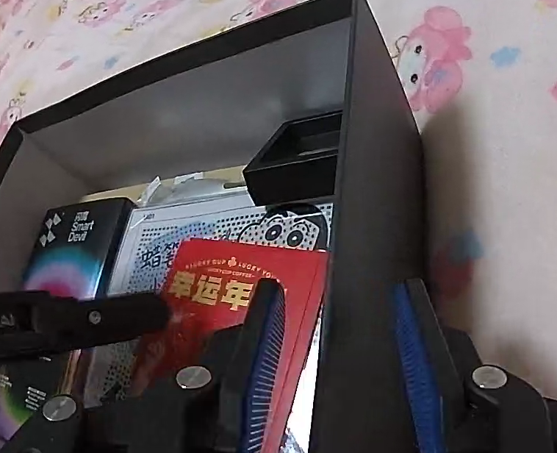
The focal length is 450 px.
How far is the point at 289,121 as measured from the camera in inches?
10.08

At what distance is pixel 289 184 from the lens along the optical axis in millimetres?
212

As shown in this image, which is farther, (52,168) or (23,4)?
(23,4)

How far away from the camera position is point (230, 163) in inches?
11.82

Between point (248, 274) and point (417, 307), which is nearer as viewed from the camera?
point (417, 307)

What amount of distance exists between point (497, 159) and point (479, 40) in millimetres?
94

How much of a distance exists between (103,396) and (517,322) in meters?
0.209

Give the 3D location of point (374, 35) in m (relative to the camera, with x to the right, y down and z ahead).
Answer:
(0.041, -0.083, 0.182)

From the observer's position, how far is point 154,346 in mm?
224

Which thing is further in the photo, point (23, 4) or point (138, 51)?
point (23, 4)

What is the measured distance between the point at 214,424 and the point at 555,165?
177 millimetres

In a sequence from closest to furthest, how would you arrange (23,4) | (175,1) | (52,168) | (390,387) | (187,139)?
(390,387)
(187,139)
(52,168)
(175,1)
(23,4)

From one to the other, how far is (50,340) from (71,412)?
9.7cm

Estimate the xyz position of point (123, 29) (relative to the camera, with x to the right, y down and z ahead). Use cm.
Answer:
(-19.9, -23.4, 49.8)

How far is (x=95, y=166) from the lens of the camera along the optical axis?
1.102 feet

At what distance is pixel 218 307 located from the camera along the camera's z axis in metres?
0.215

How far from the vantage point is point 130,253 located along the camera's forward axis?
26.8cm

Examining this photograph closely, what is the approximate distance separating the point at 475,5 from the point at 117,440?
0.307 m

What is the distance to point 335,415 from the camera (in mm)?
106

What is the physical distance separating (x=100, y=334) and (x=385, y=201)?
13.5 cm

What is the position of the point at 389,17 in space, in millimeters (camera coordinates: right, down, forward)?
(79, -152, 298)

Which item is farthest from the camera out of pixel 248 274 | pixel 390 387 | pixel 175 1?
pixel 175 1

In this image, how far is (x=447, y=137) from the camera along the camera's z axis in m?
0.222
